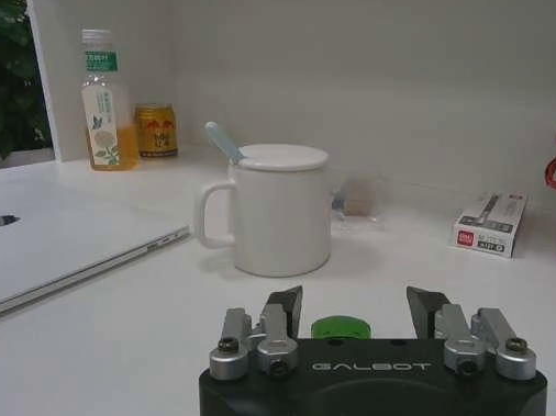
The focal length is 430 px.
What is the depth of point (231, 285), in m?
0.342
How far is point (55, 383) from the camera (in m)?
0.236
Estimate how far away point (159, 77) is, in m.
0.818
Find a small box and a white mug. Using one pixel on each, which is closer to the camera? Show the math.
Small box: at (486, 226), depth ~ 41.8 cm
White mug: at (278, 237), depth ~ 34.6 cm
Comparison: 34.6 < 41.8
Closer: white mug
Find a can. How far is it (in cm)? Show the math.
Position in the image: (156, 122)
Edge pixels: (154, 104), (158, 157)
Span in the image = sqrt((158 - 154)**2 + (157 - 104)**2) = 53 px
Actual span ~ 8.8 cm
Depth = focal length * actual span / span in the image = 430 * 8.8 / 53 = 71.4 cm
